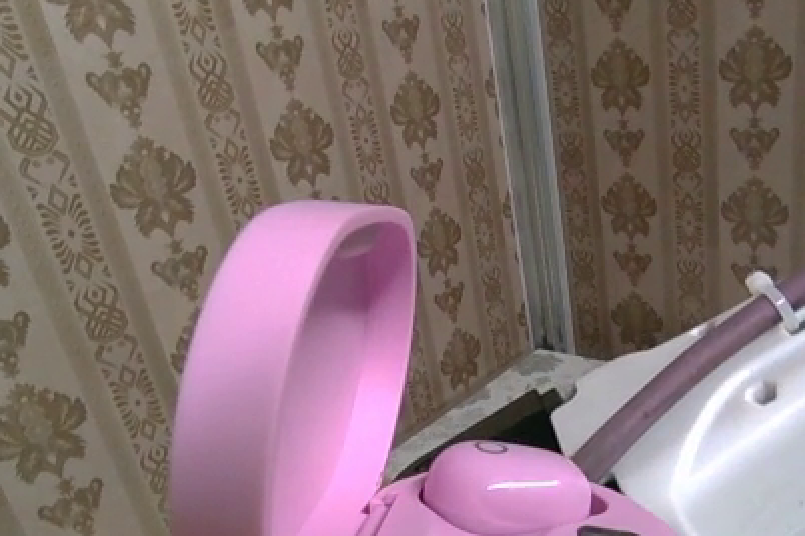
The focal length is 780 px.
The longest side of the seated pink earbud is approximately 2.0 cm.
